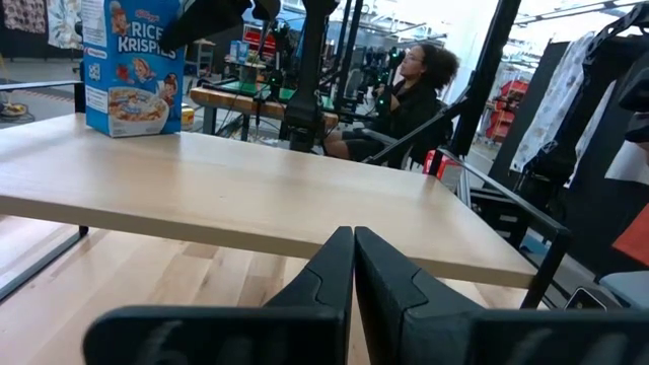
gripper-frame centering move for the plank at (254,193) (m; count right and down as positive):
[-0.06, 0.03]
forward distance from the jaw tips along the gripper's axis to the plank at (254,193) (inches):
5
